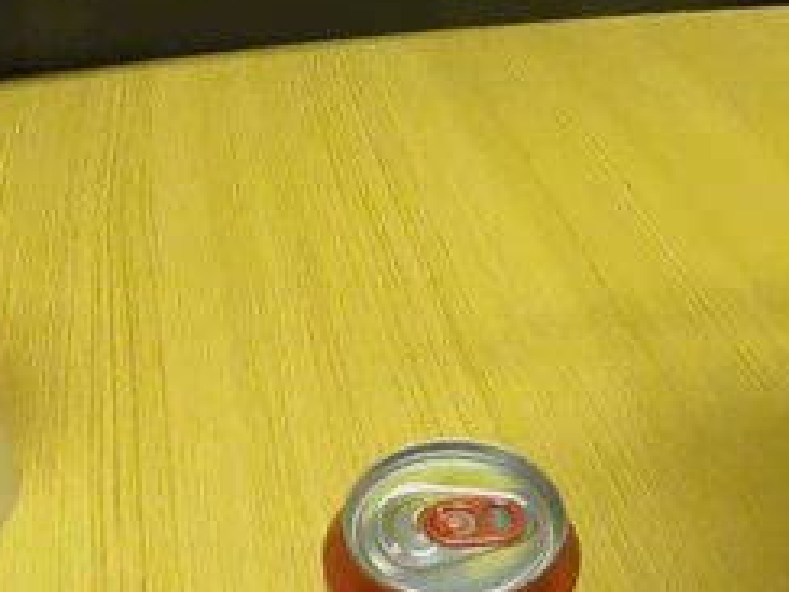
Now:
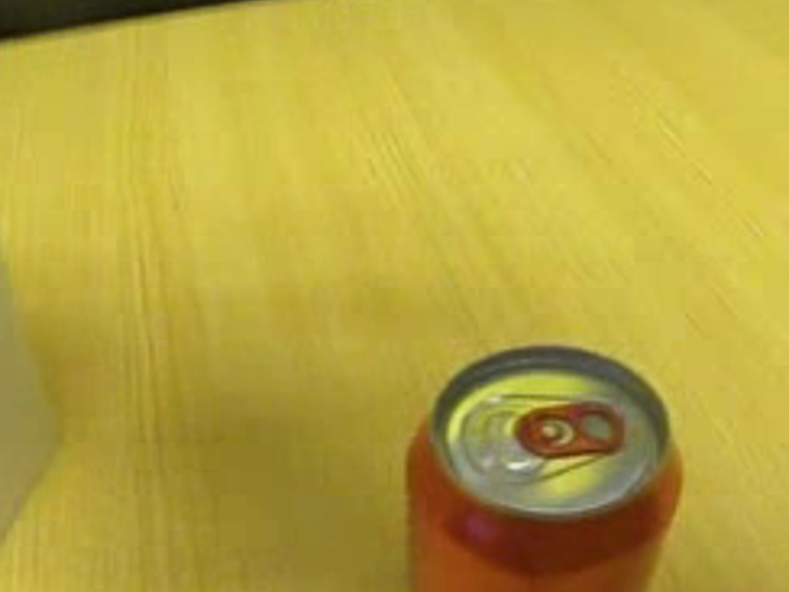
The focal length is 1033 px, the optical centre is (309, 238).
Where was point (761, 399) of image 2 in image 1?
[695, 472]
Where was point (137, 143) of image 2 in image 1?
[115, 194]
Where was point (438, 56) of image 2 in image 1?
[413, 115]
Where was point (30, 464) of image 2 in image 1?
out of view
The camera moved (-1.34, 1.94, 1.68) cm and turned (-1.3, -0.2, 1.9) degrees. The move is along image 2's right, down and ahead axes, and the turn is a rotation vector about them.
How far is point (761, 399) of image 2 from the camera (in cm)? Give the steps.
Same point in image 1: (695, 472)
Lens distortion: too large to triangulate
Estimated depth ≈ 33.1 cm
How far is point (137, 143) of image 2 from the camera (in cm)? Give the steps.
Same point in image 1: (115, 194)
Lens distortion: too large to triangulate
Estimated depth ≈ 51.8 cm
